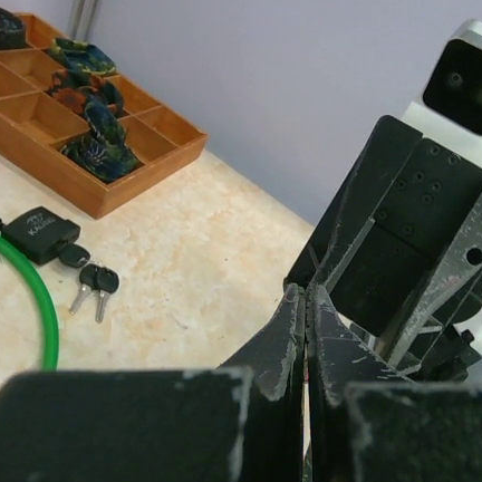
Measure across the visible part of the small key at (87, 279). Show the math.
Actual size: about 4.6 cm
Endpoints: (80, 307), (92, 265)
Size in pixels = sqrt((92 - 80)^2 + (307 - 265)^2) = 44 px
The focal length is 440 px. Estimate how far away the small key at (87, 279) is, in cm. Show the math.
Distance = focal length * actual size / size in pixels = 440 * 4.6 / 44 = 46.0 cm
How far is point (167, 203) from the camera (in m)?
0.616
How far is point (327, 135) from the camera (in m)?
0.763
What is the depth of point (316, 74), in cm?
72.6
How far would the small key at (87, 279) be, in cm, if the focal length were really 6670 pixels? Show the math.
Distance = focal length * actual size / size in pixels = 6670 * 4.6 / 44 = 697.3 cm
